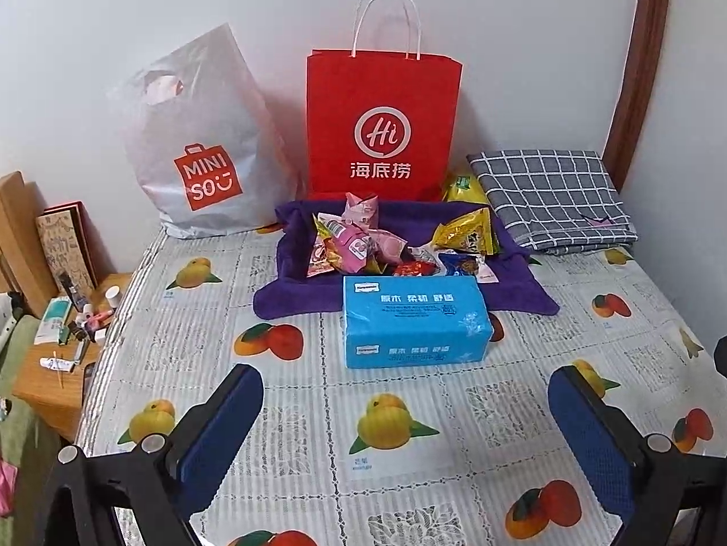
1. Need to know how long the blue box at column 400, row 321 is before moving on.
A) 31.8 centimetres
B) 15.0 centimetres
C) 7.1 centimetres
B
2. Estimate the blue box at column 400, row 321's real width, not how big it looks in the image.
A) 17.8 centimetres
B) 32.2 centimetres
C) 5.4 centimetres
D) 9.8 centimetres
D
3. Checking: how far is the blue box at column 400, row 321 from my camera right now?
A) 35.0 centimetres
B) 52.3 centimetres
A
4. Compare the yellow packet at column 467, row 233 with the purple cloth at column 292, row 293: which one is closer to the camera?
A) the purple cloth
B) the yellow packet
A
